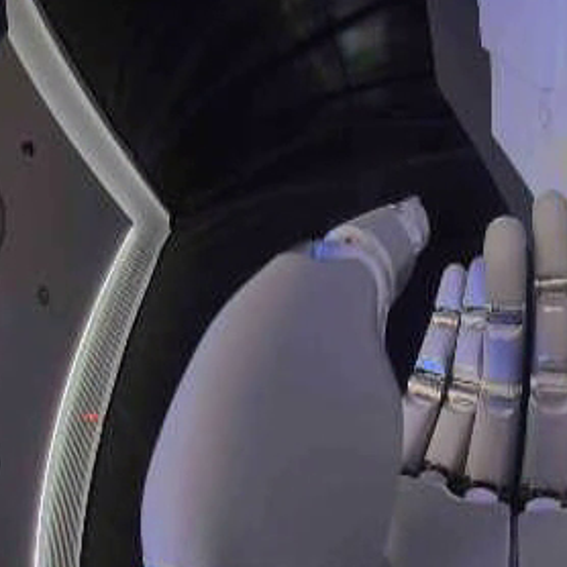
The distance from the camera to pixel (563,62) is 12.1 centimeters.
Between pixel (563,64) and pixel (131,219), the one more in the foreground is pixel (563,64).
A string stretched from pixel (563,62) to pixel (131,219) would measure 225.7 centimeters.
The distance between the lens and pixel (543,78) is 16.0 centimeters.
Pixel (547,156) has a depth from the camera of 19.2 centimeters.
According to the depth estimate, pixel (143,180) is 209.4 centimeters from the camera.
